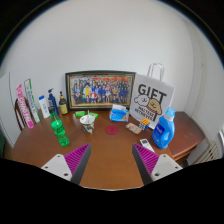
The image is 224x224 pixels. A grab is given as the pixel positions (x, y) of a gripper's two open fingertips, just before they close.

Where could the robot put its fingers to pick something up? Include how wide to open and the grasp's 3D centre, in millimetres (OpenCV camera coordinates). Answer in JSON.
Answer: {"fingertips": [[47, 114], [58, 112]], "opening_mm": 60, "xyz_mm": [-273, 10, 334]}

